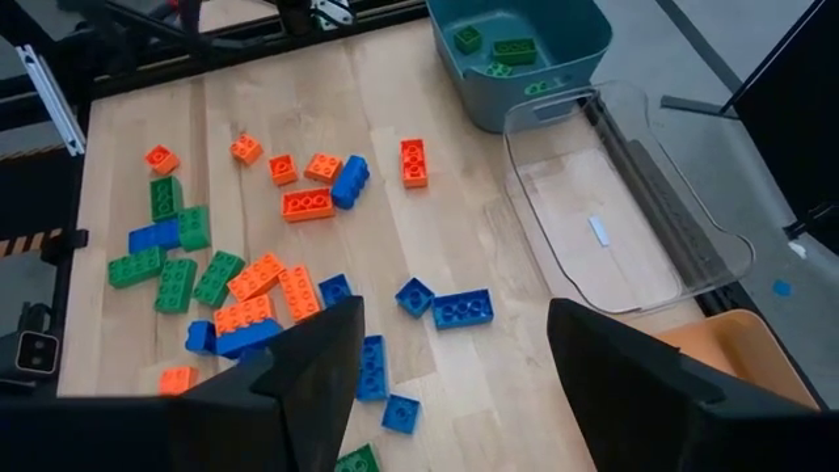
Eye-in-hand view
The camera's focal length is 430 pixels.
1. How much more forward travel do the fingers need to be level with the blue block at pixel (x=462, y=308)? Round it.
13 inches
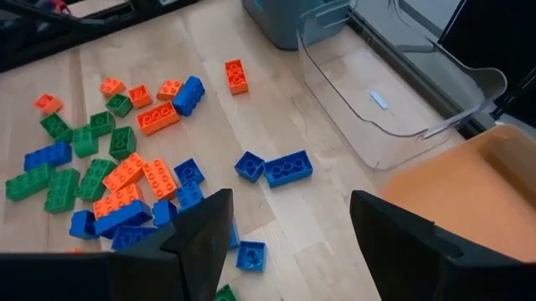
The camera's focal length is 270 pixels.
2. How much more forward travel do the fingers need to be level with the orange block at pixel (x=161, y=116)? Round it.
14 inches
